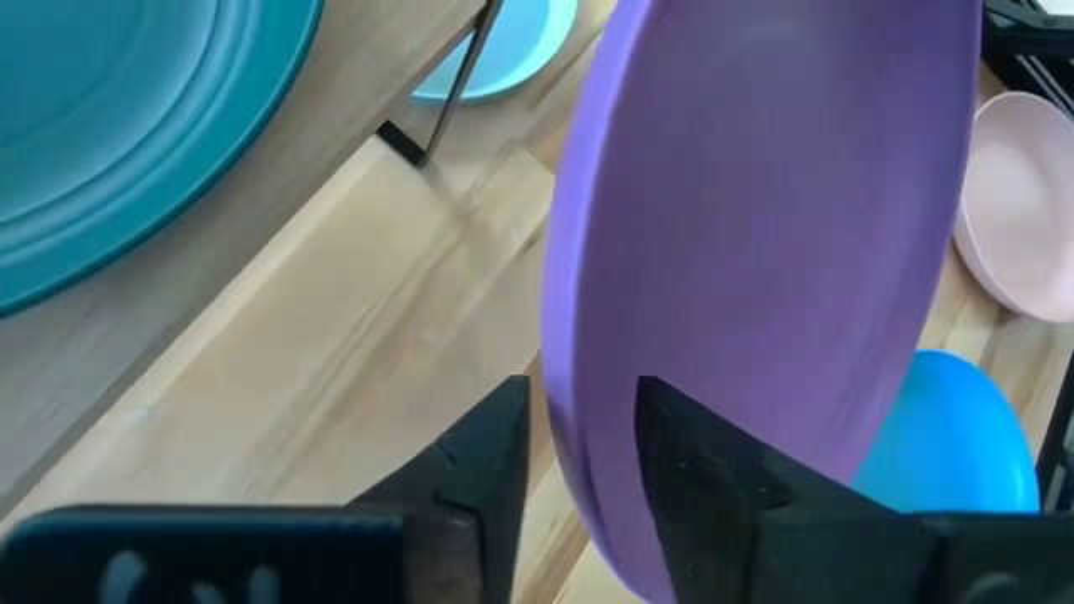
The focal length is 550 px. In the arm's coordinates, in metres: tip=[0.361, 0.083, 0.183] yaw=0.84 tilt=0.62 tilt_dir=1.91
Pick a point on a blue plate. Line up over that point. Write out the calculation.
Blue plate: pixel (948, 462)
Where the gripper would land: (590, 401)
Offset right in the picture ≈ 0.379 m
Offset up in the picture ≈ -0.041 m
Picture right, in the arm's axes = (cos(yaw), sin(yaw)) = (cos(0.84), sin(0.84)) = (0.667, 0.745)
Picture up, in the arm's axes = (-sin(yaw), cos(yaw)) = (-0.745, 0.667)
Move = offset right · picture right + offset up · picture up = 0.379 · (0.667, 0.745) + (-0.041) · (-0.745, 0.667) = (0.283, 0.255) m
Goal = tip + move = (0.361, 0.083) + (0.283, 0.255) = (0.644, 0.338) m
Distance to move = √(0.283² + 0.255²) = 0.381 m
Lined up to begin with (within 0.02 m)? 0.381 ≥ 0.02, so no
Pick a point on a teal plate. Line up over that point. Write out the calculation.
Teal plate: pixel (146, 83)
Where the gripper would land: (590, 401)
Offset right in the picture ≈ -0.094 m
Offset up in the picture ≈ 0.070 m
Picture right, in the arm's axes = (cos(yaw), sin(yaw)) = (cos(0.84), sin(0.84)) = (0.667, 0.745)
Picture up, in the arm's axes = (-sin(yaw), cos(yaw)) = (-0.745, 0.667)
Move = offset right · picture right + offset up · picture up = -0.094 · (0.667, 0.745) + 0.070 · (-0.745, 0.667) = (-0.115, -0.023) m
Goal = tip + move = (0.361, 0.083) + (-0.115, -0.023) = (0.246, 0.060) m
Distance to move = √((-0.115)² + (-0.023)²) = 0.117 m
Lined up to begin with (within 0.02 m)? 0.117 ≥ 0.02, so no
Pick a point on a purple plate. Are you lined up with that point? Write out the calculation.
Purple plate: pixel (755, 207)
Where the gripper would land: (590, 401)
Offset right in the picture ≈ 0.055 m
Offset up in the picture ≈ 0.053 m
Picture right, in the arm's axes = (cos(yaw), sin(yaw)) = (cos(0.84), sin(0.84)) = (0.667, 0.745)
Picture up, in the arm's axes = (-sin(yaw), cos(yaw)) = (-0.745, 0.667)
Move = offset right · picture right + offset up · picture up = 0.055 · (0.667, 0.745) + 0.053 · (-0.745, 0.667) = (-0.003, 0.076) m
Goal = tip + move = (0.361, 0.083) + (-0.003, 0.076) = (0.358, 0.159) m
Distance to move = √((-0.003)² + 0.076²) = 0.076 m
Lined up (within 0.02 m)? 0.076 ≥ 0.02, so no
